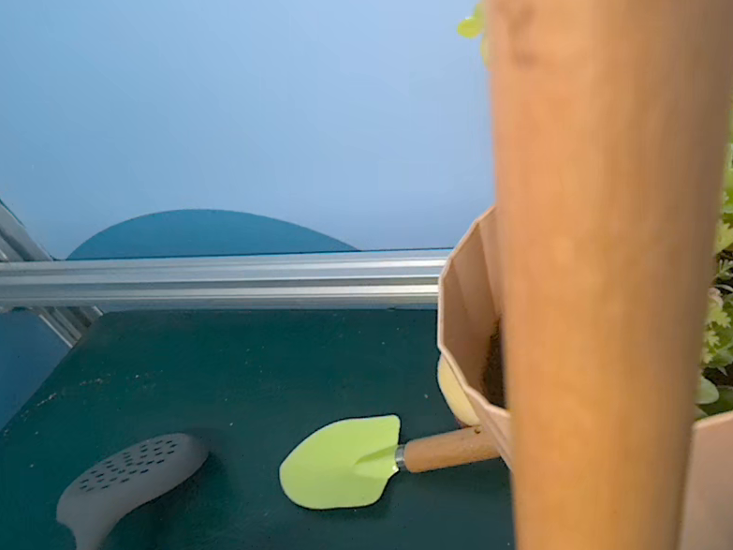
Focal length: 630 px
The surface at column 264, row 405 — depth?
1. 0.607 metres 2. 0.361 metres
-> 1
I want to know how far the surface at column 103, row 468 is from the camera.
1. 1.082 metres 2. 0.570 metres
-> 2
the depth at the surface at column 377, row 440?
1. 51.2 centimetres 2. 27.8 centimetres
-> 1
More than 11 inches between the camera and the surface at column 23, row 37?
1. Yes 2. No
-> 1
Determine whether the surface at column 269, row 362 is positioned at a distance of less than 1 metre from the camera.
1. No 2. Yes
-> 2
